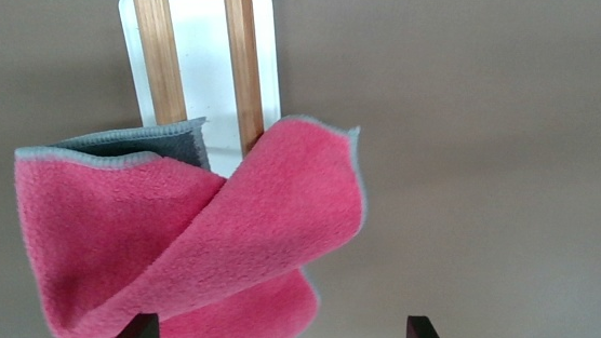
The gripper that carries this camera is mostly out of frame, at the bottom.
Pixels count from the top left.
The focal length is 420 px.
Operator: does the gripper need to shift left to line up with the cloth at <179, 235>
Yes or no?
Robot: yes
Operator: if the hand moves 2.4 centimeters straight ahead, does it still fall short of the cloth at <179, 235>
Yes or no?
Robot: yes
